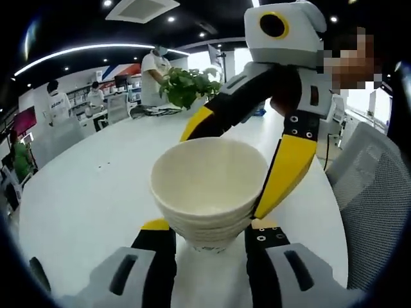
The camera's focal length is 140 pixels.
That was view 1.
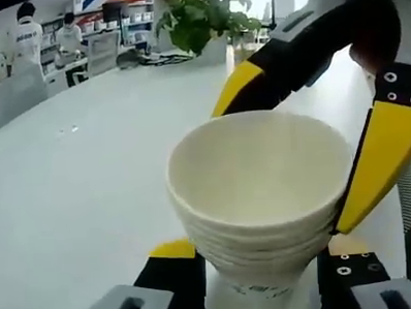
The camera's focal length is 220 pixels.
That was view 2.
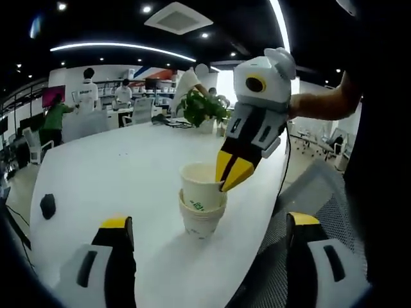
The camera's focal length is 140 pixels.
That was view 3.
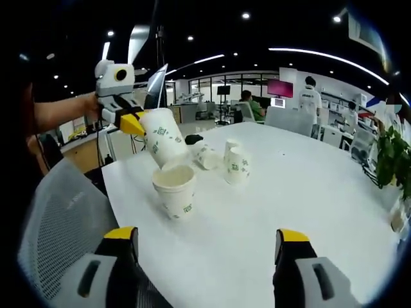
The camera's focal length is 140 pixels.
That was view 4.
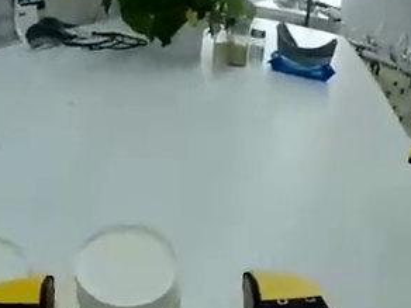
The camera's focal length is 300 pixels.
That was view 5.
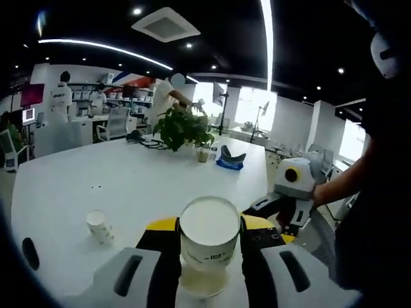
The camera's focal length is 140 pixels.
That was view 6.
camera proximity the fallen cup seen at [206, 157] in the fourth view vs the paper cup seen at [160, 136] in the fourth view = the paper cup
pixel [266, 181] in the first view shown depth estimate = 7 centimetres
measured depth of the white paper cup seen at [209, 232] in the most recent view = 9 centimetres
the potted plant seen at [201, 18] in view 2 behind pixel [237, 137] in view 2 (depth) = 53 centimetres
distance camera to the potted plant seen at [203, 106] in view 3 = 82 centimetres
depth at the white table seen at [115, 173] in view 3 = 39 centimetres
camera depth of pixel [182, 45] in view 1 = 429 centimetres
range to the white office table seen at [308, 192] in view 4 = 29 centimetres
